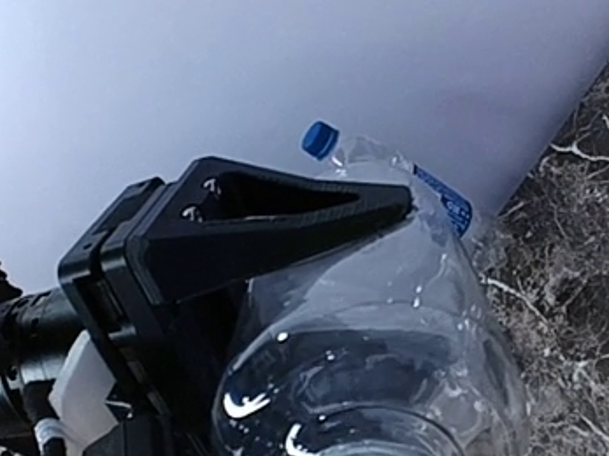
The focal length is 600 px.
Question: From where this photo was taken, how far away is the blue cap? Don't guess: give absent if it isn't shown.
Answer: Along the camera's viewing axis, the blue cap is 513 millimeters out.

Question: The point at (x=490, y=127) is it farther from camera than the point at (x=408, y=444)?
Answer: Yes.

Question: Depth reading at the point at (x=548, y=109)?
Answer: In camera coordinates, the point at (x=548, y=109) has a depth of 640 millimeters.

